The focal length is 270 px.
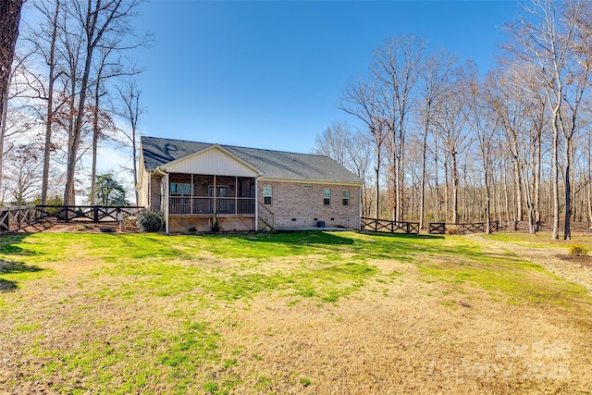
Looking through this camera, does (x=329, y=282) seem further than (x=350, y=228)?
No

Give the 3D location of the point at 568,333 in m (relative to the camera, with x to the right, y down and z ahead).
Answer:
(4.50, 2.25, 4.54)

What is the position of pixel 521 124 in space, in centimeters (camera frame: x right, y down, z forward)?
(2178, -706, 2653)

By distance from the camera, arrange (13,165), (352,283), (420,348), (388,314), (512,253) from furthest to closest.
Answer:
1. (13,165)
2. (512,253)
3. (352,283)
4. (388,314)
5. (420,348)

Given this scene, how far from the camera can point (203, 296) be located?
18.6ft

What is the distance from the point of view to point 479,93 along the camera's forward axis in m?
23.4

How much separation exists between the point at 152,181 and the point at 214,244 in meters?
7.05

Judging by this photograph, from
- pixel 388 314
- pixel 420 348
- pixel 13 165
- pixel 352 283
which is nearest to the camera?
pixel 420 348

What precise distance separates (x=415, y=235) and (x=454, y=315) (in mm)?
16243

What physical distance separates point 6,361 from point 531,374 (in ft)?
21.1

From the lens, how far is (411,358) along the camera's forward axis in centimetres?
374

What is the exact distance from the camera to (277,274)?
7.63 metres

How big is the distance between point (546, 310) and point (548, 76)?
61.1 feet

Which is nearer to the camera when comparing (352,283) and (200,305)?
(200,305)

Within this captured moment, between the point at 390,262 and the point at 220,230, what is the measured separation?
9494mm

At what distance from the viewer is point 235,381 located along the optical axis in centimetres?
314

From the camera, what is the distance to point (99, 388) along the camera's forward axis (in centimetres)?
288

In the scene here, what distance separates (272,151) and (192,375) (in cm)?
2102

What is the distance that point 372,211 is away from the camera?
4925 centimetres

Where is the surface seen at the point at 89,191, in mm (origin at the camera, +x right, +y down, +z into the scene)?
(-21752, -584, 28875)

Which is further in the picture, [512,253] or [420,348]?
[512,253]

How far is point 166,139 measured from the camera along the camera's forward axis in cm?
1939

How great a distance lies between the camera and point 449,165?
1373 inches
